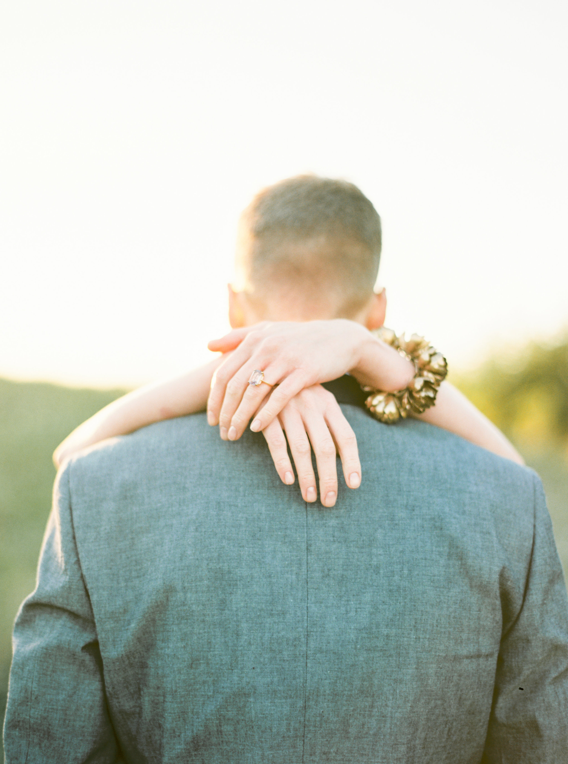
Can you estimate how wide the gold floral bracelet actually is in cm?
8.5 centimetres
